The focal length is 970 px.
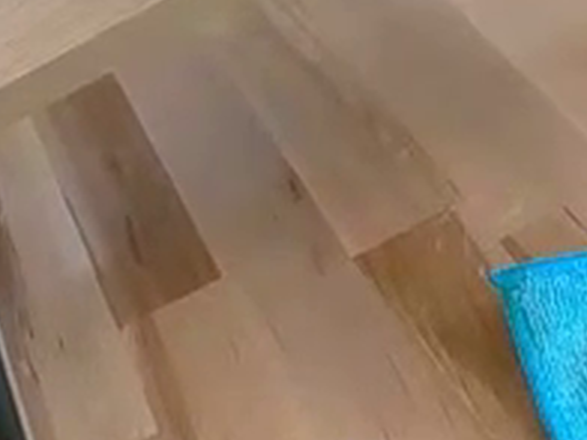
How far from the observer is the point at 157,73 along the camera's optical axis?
0.449 meters

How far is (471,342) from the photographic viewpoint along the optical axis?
32.7 centimetres

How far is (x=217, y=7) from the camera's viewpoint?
0.242 meters

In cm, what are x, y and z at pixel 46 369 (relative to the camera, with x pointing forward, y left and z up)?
(35.7, 9.3, -5.6)

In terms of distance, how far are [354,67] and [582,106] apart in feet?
0.295

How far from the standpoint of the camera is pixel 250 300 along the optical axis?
0.357m

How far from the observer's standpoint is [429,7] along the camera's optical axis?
43.3 centimetres

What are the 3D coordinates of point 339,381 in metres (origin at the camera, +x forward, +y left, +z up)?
(0.327, -0.014, -0.054)

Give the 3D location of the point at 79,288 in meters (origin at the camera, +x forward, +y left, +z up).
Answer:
(0.378, 0.085, -0.027)

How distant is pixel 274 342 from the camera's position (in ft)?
1.124

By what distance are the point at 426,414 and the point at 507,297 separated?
4.3cm

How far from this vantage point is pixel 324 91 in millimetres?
416

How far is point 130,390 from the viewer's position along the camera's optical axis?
0.343 metres

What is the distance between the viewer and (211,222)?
38.5 cm

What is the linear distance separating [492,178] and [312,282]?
2.87 inches
